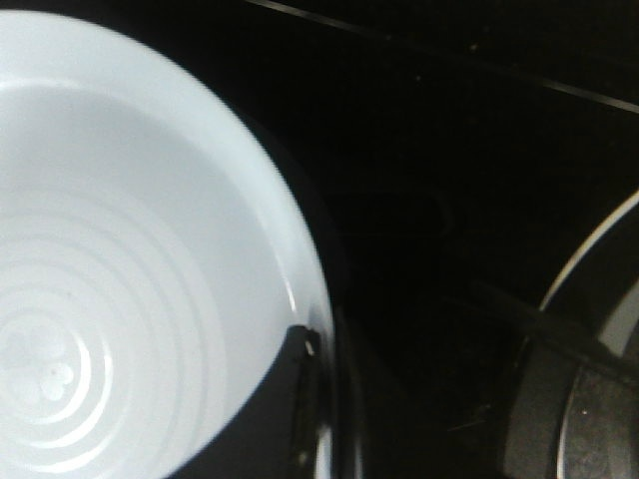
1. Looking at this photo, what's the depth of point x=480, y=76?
12.7 centimetres
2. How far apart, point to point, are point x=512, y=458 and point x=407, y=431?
6.1 centimetres
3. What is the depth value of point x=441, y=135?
12.8 centimetres
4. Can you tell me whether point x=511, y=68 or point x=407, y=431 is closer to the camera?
point x=407, y=431
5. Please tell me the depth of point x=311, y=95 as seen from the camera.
13.3 centimetres
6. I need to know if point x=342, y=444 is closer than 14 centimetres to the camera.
yes
